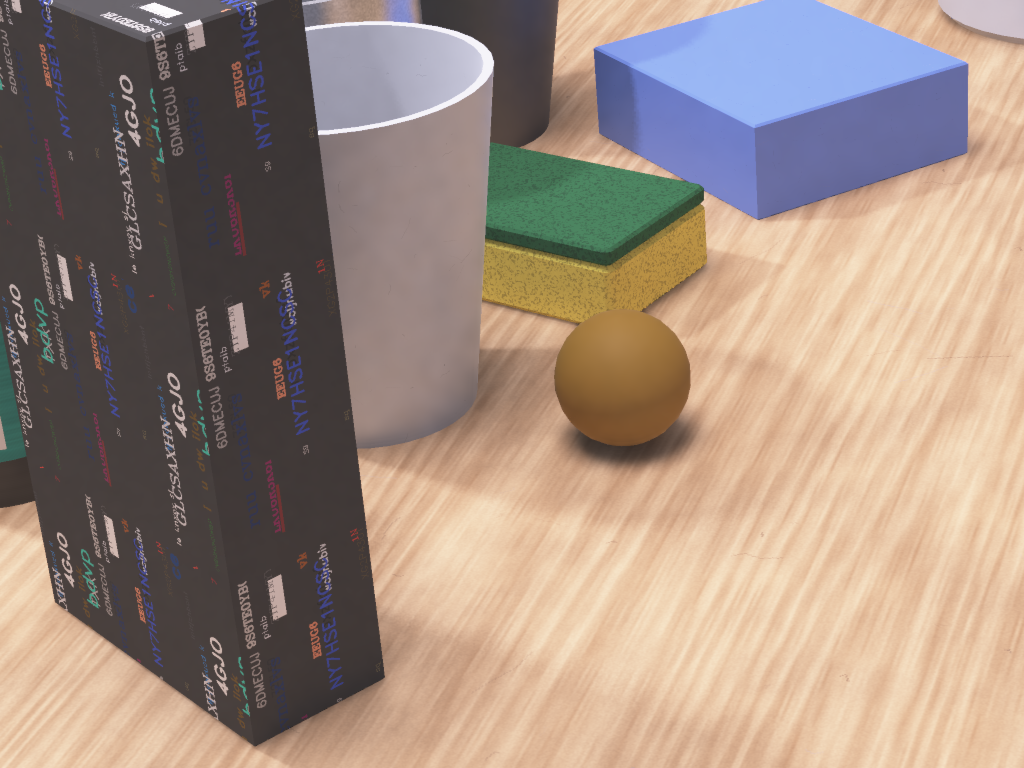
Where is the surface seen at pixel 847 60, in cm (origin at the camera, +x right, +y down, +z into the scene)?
(12.1, -11.7, 88.7)

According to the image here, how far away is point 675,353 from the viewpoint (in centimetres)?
70.4

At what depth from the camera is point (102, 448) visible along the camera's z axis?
1.990ft

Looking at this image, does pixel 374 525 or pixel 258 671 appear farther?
pixel 374 525

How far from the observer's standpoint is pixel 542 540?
67.7 cm

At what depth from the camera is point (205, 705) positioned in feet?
2.014

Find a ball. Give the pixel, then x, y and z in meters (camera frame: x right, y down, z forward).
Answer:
(622, 377), at (0.031, -0.002, 0.696)

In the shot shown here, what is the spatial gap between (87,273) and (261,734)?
0.120m

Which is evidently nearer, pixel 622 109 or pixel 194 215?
pixel 194 215

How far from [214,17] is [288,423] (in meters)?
0.101

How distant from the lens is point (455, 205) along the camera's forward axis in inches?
27.61

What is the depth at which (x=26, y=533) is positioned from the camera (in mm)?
702

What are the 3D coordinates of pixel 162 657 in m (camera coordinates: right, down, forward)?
(-0.089, 0.069, 0.624)

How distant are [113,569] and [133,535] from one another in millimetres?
21

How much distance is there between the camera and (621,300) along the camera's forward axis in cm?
78.4

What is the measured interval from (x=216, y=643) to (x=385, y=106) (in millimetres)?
221

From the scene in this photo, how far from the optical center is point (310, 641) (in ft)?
1.973

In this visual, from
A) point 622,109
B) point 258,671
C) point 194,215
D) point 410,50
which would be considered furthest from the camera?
point 622,109

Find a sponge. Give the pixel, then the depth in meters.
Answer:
[585,235], 0.783 meters
